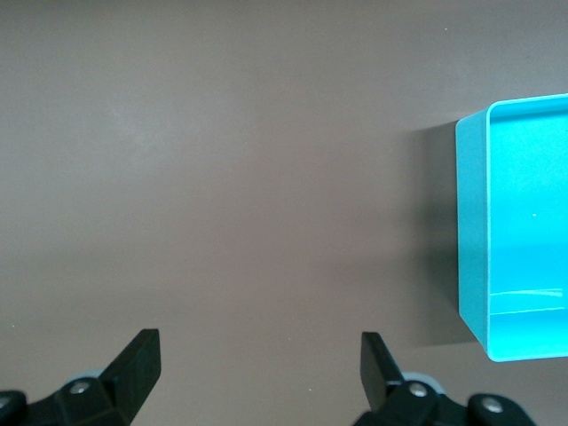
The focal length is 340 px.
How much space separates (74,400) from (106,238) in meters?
0.48

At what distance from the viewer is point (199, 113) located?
0.49m

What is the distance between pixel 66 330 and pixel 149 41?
472 mm

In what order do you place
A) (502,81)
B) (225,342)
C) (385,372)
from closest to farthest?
(385,372), (502,81), (225,342)

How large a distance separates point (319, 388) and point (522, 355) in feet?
0.97

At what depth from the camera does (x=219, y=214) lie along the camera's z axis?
1.697 ft

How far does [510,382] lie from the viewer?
0.54m

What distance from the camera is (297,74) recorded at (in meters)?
0.48

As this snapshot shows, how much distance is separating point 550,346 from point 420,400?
457 mm

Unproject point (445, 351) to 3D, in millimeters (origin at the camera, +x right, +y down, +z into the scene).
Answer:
(252, 218, 540)

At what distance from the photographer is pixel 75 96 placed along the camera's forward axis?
0.50 metres

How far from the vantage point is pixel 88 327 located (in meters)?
0.56

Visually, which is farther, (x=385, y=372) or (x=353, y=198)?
(x=353, y=198)

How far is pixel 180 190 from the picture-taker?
0.51 metres

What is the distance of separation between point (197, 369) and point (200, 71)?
1.523 ft

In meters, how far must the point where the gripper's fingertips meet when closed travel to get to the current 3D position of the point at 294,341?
0.41

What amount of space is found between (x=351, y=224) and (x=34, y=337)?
54.8 cm

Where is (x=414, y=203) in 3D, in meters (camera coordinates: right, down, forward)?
(0.188, -0.016, 0.505)

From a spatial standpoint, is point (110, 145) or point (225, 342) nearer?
point (110, 145)

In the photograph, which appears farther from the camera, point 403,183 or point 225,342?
point 225,342

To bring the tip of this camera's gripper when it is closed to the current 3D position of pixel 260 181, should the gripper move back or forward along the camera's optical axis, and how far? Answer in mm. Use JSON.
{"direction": "forward", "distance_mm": 344}

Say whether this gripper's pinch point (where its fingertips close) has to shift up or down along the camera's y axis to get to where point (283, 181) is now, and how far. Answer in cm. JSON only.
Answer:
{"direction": "up", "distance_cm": 10.8}

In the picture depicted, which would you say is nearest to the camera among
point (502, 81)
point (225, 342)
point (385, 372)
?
point (385, 372)

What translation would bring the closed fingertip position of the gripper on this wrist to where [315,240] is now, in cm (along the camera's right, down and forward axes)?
(5.5, -2.0, 35.5)

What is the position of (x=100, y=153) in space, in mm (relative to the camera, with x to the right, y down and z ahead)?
(-277, -91, 509)

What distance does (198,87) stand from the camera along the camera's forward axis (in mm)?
489

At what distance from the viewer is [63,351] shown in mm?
563
